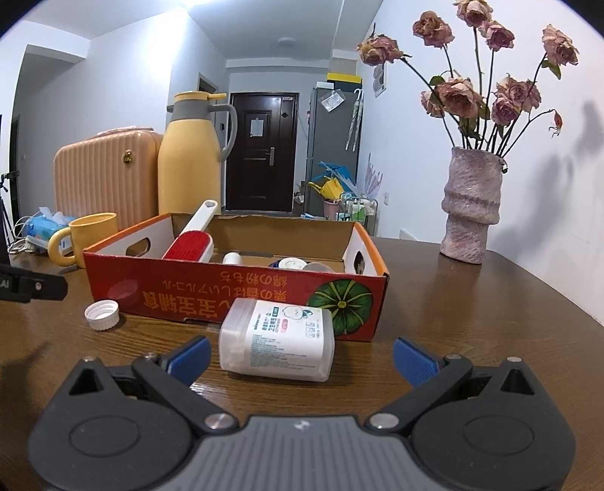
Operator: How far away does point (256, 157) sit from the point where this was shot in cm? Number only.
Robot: 443.6
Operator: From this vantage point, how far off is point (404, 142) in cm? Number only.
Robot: 149.9
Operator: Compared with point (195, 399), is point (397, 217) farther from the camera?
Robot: yes
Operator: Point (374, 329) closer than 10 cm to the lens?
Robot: no
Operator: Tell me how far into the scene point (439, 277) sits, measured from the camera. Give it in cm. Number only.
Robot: 44.6
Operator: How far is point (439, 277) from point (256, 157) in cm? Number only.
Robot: 456.4
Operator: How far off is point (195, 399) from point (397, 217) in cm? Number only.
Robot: 172.9
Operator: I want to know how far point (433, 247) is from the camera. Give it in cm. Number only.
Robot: 62.1
